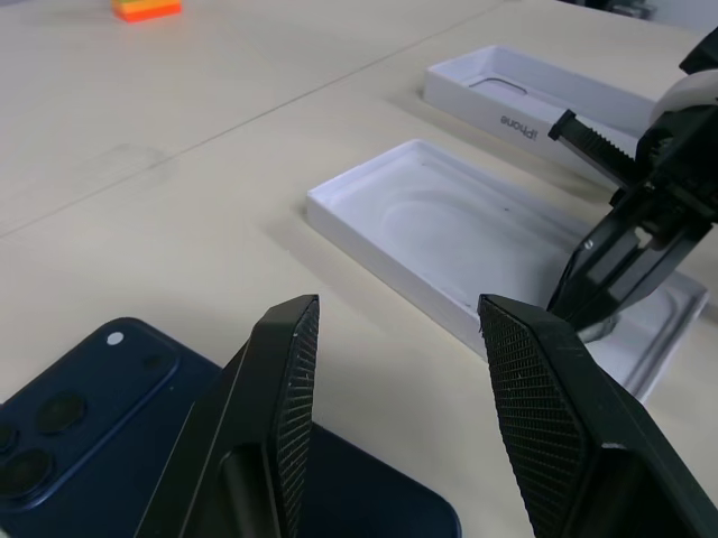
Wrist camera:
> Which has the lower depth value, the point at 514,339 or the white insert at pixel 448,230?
The point at 514,339.
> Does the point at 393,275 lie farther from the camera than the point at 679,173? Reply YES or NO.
YES.
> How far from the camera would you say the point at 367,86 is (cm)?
Roughly 36.4 cm.
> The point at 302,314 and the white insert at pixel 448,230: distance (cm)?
Roughly 16.8 cm.
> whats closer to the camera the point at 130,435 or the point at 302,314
The point at 302,314.
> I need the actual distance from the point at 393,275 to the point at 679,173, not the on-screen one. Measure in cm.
Roughly 12.1 cm.
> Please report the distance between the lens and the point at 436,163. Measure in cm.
Roughly 28.6 cm.
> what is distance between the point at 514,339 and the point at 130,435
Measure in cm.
Roughly 13.5 cm.
